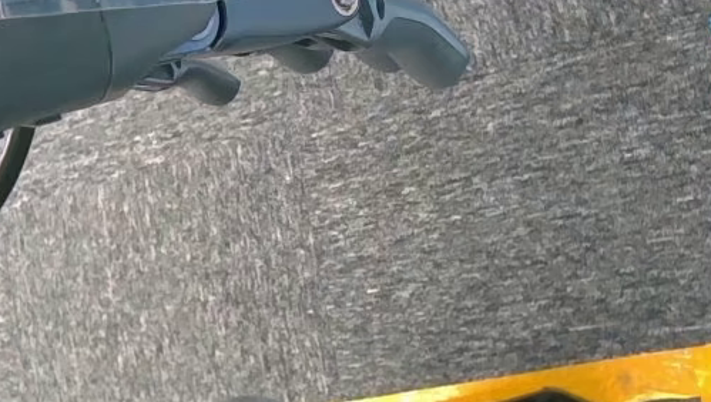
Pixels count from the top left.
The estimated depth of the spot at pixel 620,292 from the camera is 62 centimeters.
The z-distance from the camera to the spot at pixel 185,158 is 77 centimeters.
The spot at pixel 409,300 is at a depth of 68 centimeters.
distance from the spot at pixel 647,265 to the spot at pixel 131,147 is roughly 62 centimeters
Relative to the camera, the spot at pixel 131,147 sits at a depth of 80 centimeters.
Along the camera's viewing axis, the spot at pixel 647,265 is 62 centimeters out.
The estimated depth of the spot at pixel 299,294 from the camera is 72 centimeters.
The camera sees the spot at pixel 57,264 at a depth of 82 centimeters.
